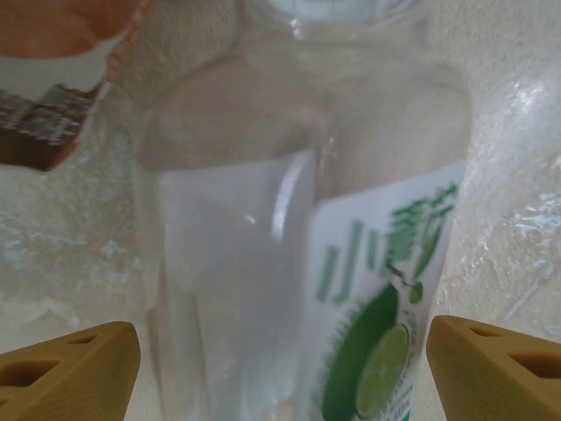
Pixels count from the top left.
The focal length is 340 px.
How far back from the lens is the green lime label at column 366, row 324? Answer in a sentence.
Measured from the camera, the green lime label at column 366, row 324 is 2.8 inches away.
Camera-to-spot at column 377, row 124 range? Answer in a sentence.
The spot at column 377, row 124 has a depth from the camera of 3.9 inches.
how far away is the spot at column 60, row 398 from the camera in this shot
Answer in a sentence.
The camera sees the spot at column 60, row 398 at a depth of 2.5 inches.
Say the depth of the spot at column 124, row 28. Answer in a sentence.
The camera is separated from the spot at column 124, row 28 by 2.5 inches.
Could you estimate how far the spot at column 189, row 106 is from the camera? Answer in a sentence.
Seen from the camera, the spot at column 189, row 106 lies at a depth of 3.9 inches.
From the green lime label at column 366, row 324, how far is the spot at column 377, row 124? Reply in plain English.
Straight-line distance, the green lime label at column 366, row 324 to the spot at column 377, row 124: 2.3 inches.
